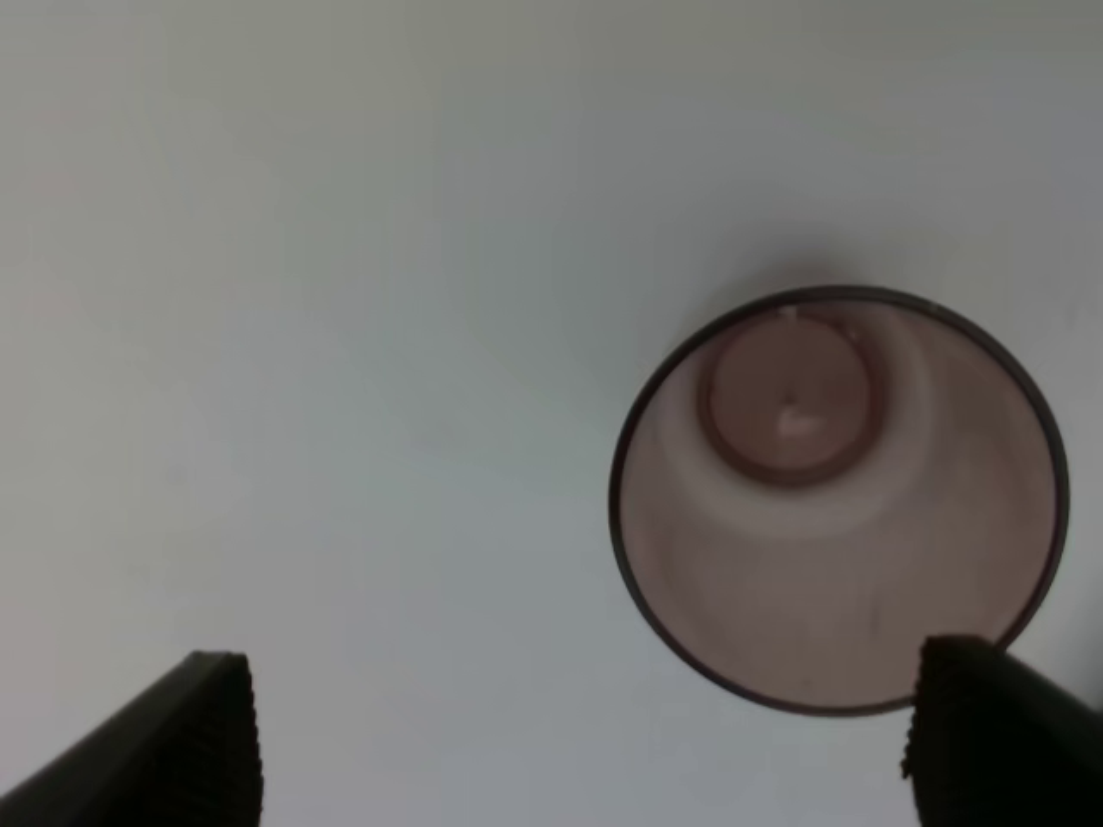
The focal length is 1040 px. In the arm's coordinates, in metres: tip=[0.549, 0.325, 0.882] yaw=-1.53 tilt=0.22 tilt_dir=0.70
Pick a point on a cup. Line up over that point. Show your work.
Cup: pixel (836, 500)
Spot straight below the gripper: (621, 532)
Offset right in the image ≈ 0.048 m
Offset up in the image ≈ -0.023 m (measured parallel to the ground, though from here the point appears above the landing spot)
Image right, in the arm's axes = (cos(yaw), sin(yaw)) = (cos(-1.53), sin(-1.53)) = (0.041, -0.999)
Image up, in the arm's axes = (-sin(yaw), cos(yaw)) = (0.999, 0.041)
Move = offset right · image right + offset up · image up = 0.048 · (0.041, -0.999) + (-0.023) · (0.999, 0.041) = (-0.021, -0.049) m
Goal = tip + move = (0.549, 0.325) + (-0.021, -0.049) = (0.528, 0.276) m
Distance to move = √((-0.021)² + (-0.049)²) = 0.053 m
Lined up before the move (within 0.02 m)? 0.053 ≥ 0.02, so no
